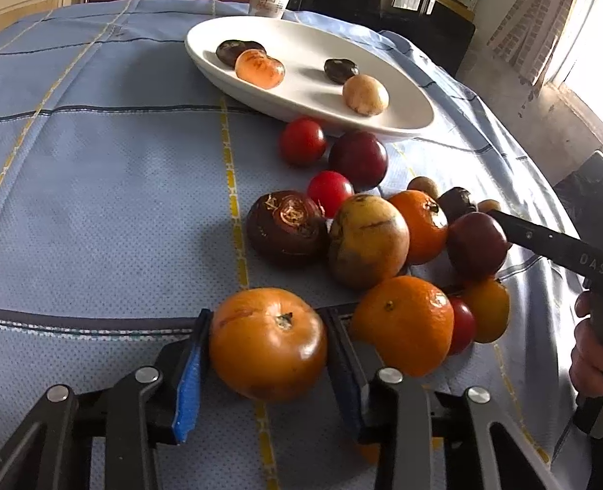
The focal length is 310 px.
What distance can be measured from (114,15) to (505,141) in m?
0.668

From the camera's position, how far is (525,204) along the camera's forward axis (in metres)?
0.296

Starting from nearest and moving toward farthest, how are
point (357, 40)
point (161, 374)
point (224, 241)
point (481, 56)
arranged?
1. point (161, 374)
2. point (224, 241)
3. point (357, 40)
4. point (481, 56)

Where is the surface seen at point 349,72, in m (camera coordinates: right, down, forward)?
(0.055, -0.182, 0.286)

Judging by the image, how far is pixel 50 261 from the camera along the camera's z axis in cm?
11.1

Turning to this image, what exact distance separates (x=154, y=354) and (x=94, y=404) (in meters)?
0.047

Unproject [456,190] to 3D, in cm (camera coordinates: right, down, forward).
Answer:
(10.6, -3.7, 18.7)

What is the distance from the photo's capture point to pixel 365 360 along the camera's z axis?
87 mm

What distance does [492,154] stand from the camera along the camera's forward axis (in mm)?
338

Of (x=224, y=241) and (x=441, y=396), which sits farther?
(x=224, y=241)

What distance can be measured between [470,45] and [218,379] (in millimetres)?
1919

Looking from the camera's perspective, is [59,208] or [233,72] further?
[233,72]

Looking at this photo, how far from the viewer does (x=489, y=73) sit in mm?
1230

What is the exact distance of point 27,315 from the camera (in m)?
0.093

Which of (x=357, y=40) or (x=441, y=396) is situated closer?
(x=441, y=396)

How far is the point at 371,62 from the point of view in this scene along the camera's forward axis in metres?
0.337

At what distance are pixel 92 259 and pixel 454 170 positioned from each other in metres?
0.323

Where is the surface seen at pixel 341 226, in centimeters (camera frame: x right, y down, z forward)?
(1.8, -0.8, 14.1)

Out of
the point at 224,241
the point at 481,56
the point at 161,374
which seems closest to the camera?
the point at 161,374

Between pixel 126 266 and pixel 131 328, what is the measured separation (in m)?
0.031

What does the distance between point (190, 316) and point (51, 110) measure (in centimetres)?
20.3

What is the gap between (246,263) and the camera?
0.148m

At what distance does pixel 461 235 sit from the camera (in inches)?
6.22
